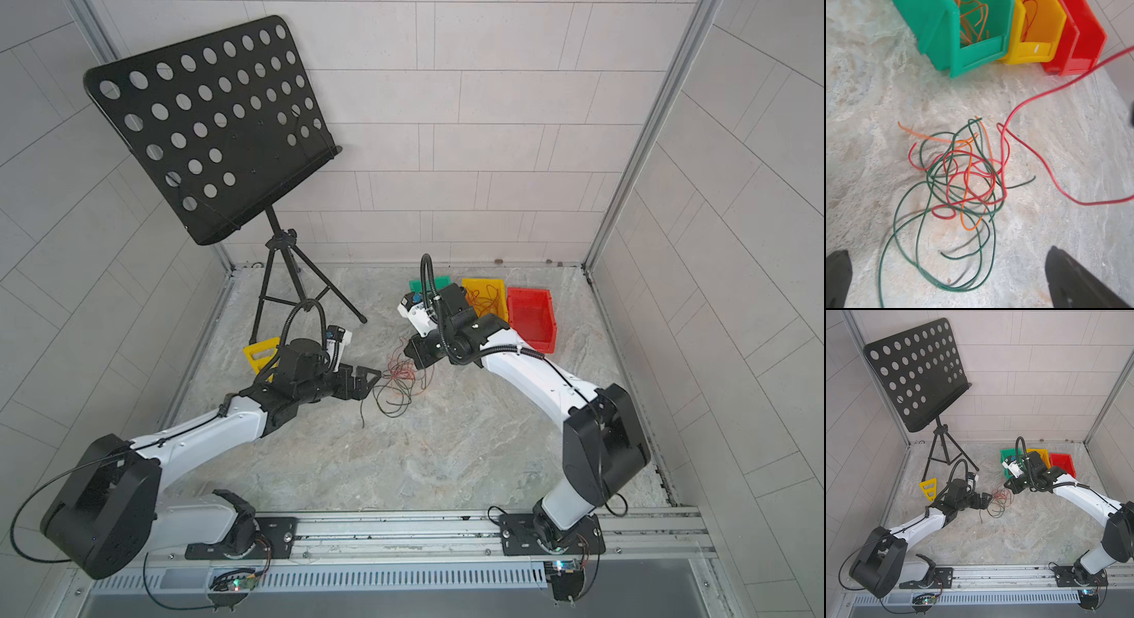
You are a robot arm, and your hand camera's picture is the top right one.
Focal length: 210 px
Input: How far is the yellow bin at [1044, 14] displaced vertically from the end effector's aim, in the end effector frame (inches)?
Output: 4.0 inches up
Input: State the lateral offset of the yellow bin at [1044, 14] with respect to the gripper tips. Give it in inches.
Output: 6.3 inches right
